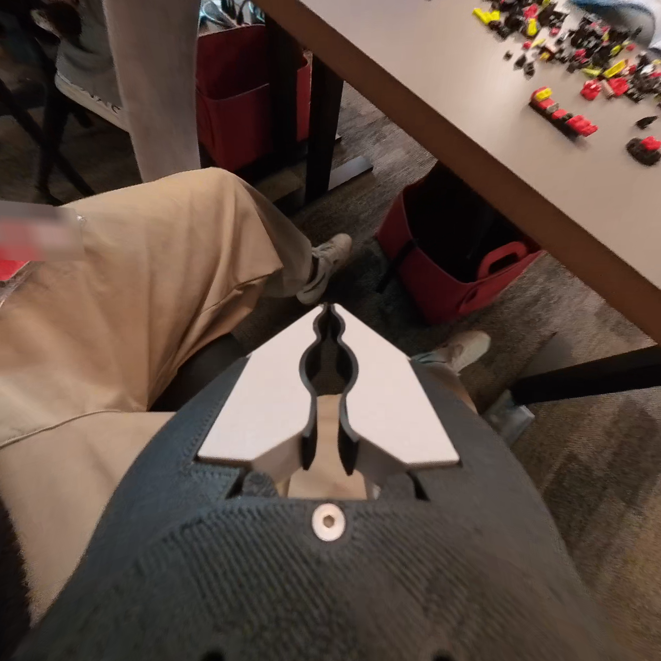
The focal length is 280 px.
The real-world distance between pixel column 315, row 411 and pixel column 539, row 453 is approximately 108.3 centimeters.
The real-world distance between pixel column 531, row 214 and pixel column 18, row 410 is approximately 38.0 centimeters.
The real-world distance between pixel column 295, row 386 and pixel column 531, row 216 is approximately 26.9 centimeters.
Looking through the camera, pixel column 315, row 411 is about 7.6 centimeters away.
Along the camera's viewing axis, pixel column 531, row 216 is 24.1 centimeters out.
